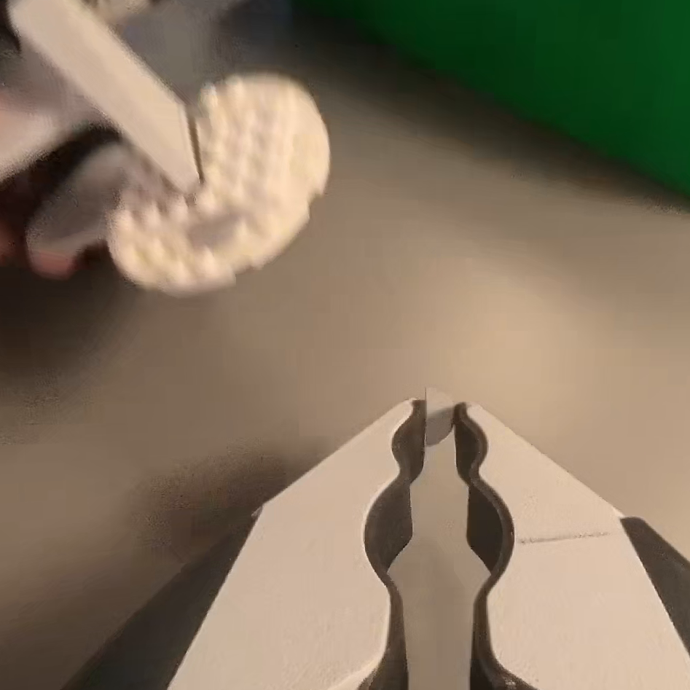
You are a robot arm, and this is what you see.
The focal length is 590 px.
Query: Please estimate how far pixel [55, 209] lies from pixel [527, 610]. I need it in centimetres. A rough figure will do. Reply in plain English.
Result: 19 cm
Query: Judging from the image, how far is pixel [111, 625] from pixel [625, 358]? I need it in centimetres. A rough figure will do. Reply in plain English.
Result: About 19 cm.
Query: Does pixel [564, 124] or pixel [55, 209] sit farther from the camera? Reply in plain English.
Result: Probably pixel [564, 124].
Query: How much distance separates the camera from pixel [625, 358]? I need it in centimetres. A rough figure will do. Reply in plain English.
Result: About 20 cm from the camera.
